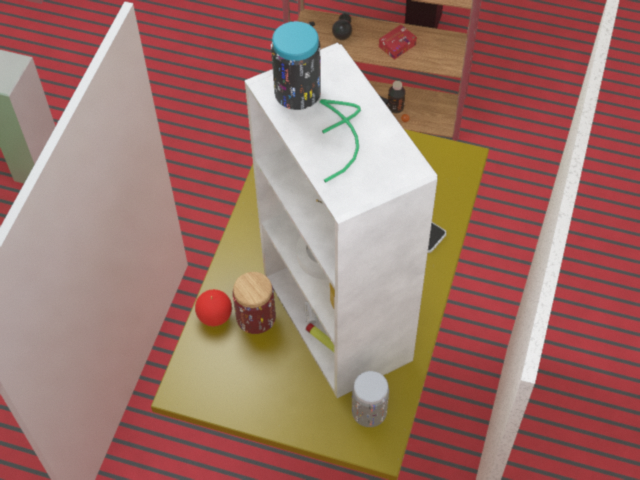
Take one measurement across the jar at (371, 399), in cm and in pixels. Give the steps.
True size ≈ 6.6 cm
Opposite edges: (352, 399), (387, 399)
Size in the image = 387 - 352 = 35 px
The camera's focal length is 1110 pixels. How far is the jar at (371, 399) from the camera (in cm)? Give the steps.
Distance from the camera = focal length * true size / size in the image = 1110 * 6.6 / 35 = 209.3 cm
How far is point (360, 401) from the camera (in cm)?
210.8
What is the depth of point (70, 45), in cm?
399.9
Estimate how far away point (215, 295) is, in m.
2.28
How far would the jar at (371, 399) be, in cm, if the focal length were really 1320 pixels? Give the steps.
Distance from the camera = focal length * true size / size in the image = 1320 * 6.6 / 35 = 248.9 cm
